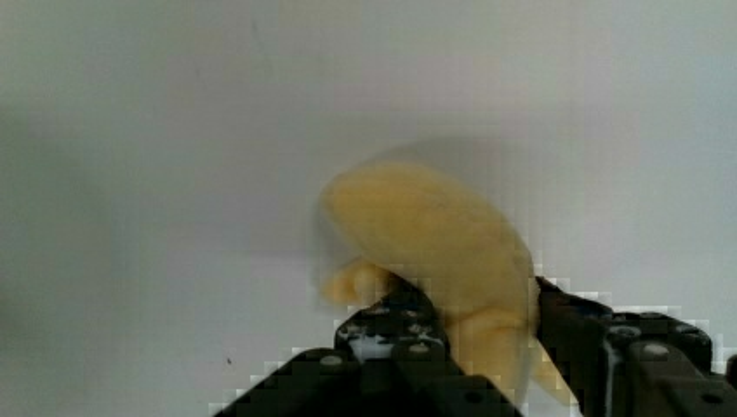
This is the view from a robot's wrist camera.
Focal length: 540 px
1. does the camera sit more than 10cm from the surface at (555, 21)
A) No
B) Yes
B
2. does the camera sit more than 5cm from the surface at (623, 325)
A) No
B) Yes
B
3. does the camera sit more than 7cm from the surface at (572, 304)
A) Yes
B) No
A
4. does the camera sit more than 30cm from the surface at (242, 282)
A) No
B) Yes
A
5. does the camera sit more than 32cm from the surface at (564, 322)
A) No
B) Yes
A
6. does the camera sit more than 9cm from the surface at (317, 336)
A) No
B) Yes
B
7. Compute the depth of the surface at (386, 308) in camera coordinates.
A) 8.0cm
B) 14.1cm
B
